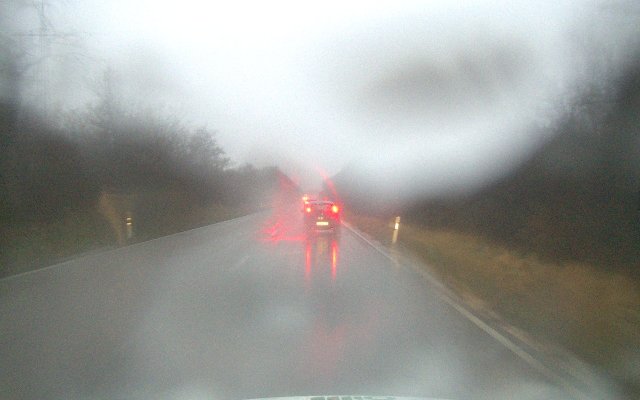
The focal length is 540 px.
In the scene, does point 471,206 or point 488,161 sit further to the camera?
point 471,206

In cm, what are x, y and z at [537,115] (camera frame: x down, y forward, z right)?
(-265, 1840, 724)

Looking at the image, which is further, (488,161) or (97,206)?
(97,206)

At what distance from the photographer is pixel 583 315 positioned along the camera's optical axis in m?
6.53

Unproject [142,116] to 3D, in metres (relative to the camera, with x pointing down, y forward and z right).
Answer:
(-5.08, 35.90, -12.22)

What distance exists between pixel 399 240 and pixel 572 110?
699 cm

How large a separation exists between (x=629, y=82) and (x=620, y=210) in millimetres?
3195

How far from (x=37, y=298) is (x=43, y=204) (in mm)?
13354

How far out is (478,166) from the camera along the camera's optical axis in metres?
24.9

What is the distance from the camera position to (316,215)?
905 inches

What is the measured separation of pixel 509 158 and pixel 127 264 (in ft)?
45.2

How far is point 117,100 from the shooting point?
29792mm

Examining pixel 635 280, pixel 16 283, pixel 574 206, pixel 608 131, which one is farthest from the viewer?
pixel 574 206

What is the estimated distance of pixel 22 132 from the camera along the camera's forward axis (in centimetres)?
2038

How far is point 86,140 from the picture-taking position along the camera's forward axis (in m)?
27.0

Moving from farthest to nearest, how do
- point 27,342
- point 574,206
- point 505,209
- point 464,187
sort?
point 464,187 > point 505,209 > point 574,206 > point 27,342

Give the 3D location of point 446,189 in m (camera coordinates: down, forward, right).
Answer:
(-0.35, 27.77, 6.25)

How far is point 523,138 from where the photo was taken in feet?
63.6

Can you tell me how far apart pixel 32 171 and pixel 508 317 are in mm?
17864

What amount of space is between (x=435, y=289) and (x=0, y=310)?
6614 millimetres

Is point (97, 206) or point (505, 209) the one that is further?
point (97, 206)

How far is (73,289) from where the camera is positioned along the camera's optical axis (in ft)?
29.3

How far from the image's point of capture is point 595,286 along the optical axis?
31.9 feet
